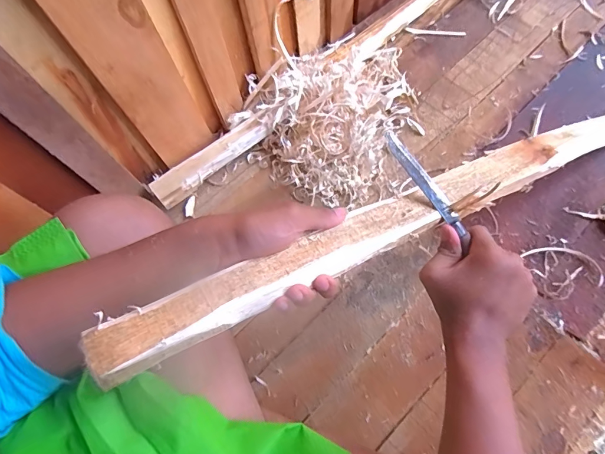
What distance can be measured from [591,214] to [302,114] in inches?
18.50

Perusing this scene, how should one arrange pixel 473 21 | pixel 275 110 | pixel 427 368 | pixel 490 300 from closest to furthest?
pixel 490 300 < pixel 427 368 < pixel 275 110 < pixel 473 21

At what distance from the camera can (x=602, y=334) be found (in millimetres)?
520

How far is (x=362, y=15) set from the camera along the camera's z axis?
0.738 m

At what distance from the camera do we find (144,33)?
44.4 cm

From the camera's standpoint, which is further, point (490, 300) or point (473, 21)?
point (473, 21)

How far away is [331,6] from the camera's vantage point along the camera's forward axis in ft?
2.182

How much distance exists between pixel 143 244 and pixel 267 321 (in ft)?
0.904

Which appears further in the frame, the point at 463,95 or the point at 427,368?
the point at 463,95

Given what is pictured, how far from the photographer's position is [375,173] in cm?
62.5

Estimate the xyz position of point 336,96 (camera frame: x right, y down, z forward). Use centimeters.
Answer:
(5.6, -21.1, 61.6)

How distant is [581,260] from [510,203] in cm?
12.8

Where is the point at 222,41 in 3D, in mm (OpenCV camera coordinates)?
(-115, -268, 556)

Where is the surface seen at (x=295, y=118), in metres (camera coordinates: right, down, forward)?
(-0.011, -0.176, 0.622)

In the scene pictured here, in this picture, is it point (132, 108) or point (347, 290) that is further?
point (347, 290)

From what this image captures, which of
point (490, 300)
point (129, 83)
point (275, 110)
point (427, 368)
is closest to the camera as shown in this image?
point (490, 300)

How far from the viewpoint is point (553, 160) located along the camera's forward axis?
46.6 centimetres

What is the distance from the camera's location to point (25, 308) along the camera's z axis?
315mm

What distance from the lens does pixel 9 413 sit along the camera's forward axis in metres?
0.320

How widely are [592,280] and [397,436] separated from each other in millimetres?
359

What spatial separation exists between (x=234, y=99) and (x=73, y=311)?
43.2 cm

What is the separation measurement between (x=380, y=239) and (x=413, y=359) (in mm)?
261

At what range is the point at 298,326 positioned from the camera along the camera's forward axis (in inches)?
22.03
